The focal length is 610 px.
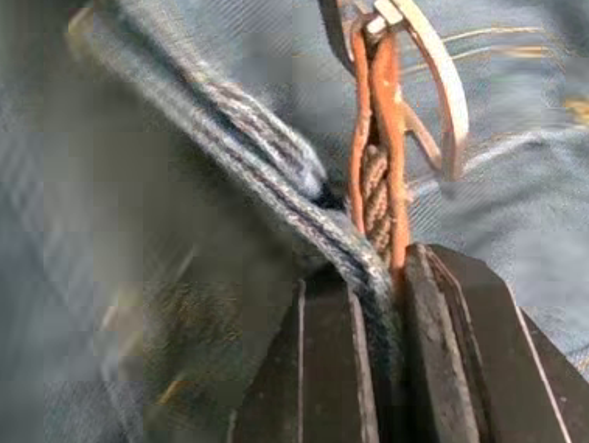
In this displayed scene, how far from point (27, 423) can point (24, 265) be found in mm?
33

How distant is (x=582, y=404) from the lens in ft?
0.197

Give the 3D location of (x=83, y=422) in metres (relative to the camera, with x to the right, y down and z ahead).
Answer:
(-0.042, 0.040, 0.124)

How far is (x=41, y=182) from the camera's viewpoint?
0.142m

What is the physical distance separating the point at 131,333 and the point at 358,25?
0.077 metres

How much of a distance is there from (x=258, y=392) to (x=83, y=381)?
2.97 inches

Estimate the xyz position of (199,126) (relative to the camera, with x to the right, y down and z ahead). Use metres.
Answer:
(-0.018, -0.018, 0.118)

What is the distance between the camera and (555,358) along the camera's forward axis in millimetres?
64

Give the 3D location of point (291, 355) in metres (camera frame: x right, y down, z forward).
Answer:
(0.000, 0.015, 0.067)

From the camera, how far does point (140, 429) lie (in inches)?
4.90

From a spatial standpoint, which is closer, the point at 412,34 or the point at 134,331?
the point at 412,34

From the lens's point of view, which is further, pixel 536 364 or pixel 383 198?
pixel 383 198

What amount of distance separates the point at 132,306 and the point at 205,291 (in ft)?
0.053

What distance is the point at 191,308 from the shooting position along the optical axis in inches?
5.12

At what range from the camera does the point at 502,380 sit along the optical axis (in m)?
0.061

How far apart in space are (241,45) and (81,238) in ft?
0.208

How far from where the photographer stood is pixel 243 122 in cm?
10.5

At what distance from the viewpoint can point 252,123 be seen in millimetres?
104

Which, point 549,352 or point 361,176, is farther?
point 361,176

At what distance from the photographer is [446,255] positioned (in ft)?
0.258

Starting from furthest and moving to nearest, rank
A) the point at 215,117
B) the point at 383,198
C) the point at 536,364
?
the point at 215,117, the point at 383,198, the point at 536,364

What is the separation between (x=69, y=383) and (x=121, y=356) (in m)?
0.011

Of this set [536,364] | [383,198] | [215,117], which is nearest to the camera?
[536,364]
